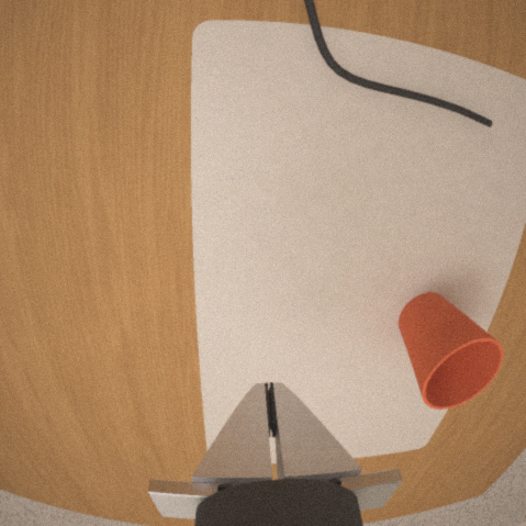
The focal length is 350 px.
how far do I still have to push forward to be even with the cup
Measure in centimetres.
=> 7.2cm
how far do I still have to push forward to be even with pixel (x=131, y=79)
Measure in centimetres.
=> 14.5cm
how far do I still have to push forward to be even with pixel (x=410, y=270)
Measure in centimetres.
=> 14.0cm
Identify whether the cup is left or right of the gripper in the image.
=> Right
